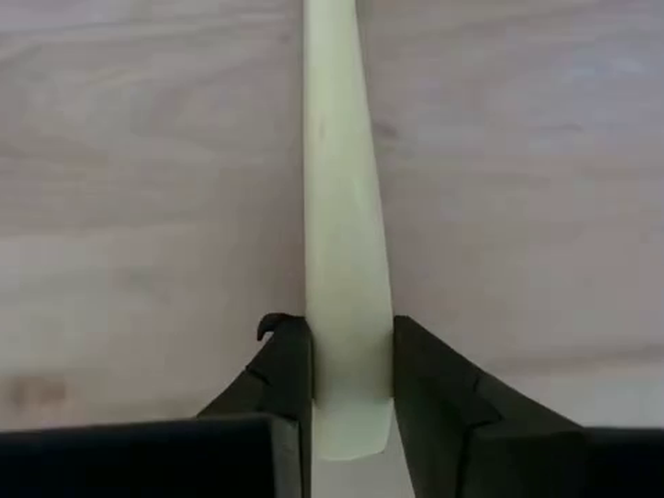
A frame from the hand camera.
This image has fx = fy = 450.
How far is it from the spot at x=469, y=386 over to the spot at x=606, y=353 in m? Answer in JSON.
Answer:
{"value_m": 0.076}
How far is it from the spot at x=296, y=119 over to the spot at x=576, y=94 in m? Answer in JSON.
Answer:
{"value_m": 0.070}
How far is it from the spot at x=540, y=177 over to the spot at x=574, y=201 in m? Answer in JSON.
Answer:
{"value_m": 0.011}
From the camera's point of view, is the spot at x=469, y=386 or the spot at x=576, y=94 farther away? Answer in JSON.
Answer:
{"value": "spot at x=576, y=94"}
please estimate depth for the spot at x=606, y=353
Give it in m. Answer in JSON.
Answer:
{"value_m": 0.124}
